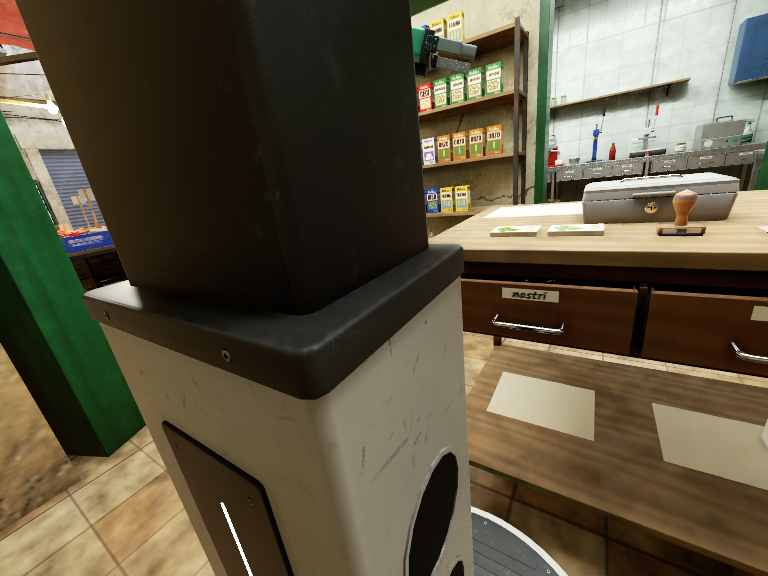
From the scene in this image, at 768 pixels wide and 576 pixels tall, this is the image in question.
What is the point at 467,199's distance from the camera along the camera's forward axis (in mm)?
2446

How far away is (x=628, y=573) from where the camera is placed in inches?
31.58

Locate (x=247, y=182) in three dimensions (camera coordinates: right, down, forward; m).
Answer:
(-0.041, -0.032, 0.095)

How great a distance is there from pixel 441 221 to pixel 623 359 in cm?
175.0

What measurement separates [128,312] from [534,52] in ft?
9.152

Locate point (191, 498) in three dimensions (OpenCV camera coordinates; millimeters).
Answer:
(-125, 137, 204)

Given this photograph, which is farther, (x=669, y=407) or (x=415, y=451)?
(x=669, y=407)

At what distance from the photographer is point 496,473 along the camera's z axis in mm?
848

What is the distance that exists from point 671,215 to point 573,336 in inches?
13.53

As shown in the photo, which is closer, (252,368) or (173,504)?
(252,368)

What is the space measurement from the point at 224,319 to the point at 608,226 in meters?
0.812

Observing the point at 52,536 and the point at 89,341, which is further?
the point at 89,341

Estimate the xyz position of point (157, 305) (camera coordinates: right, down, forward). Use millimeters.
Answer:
(-97, 7, 135)

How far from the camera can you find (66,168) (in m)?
7.022

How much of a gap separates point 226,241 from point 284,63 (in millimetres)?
59

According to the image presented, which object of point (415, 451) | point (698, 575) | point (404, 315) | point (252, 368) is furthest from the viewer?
point (698, 575)

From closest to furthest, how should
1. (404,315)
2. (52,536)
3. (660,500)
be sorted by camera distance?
(404,315) → (660,500) → (52,536)

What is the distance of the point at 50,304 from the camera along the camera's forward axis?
1236mm

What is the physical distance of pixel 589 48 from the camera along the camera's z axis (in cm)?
425.8

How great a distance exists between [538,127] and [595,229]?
2.031 meters

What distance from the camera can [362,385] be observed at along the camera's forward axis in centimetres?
10.5

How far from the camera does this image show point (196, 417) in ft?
0.473

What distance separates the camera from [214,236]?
114 millimetres
